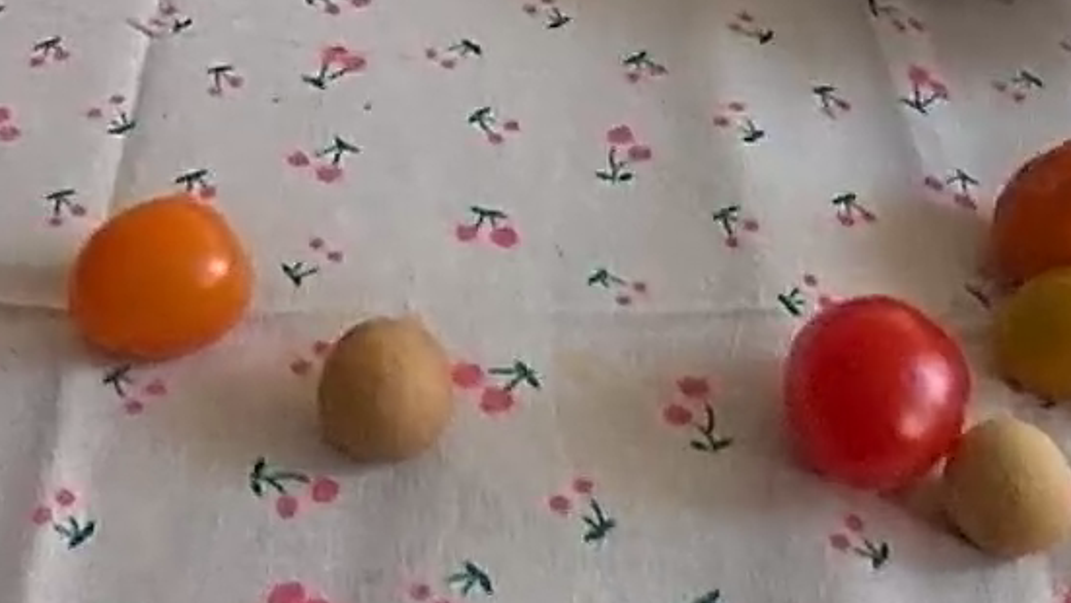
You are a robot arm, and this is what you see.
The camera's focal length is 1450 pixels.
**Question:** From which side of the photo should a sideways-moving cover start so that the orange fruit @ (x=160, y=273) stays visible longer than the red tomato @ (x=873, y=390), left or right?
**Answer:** Right.

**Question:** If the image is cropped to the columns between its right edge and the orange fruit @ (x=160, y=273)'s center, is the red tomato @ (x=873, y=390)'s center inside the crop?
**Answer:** Yes.

